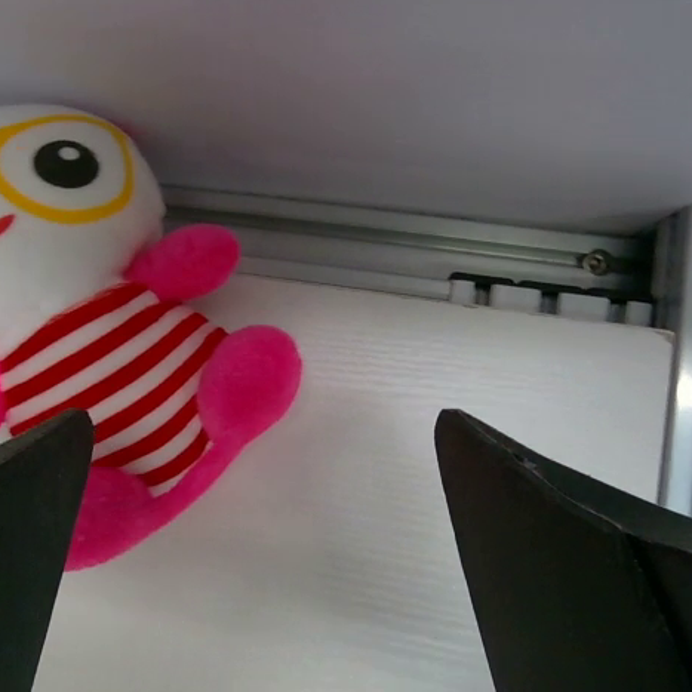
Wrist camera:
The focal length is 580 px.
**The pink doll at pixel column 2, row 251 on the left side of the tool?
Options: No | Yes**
Yes

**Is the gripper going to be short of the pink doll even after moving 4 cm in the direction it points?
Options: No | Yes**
Yes

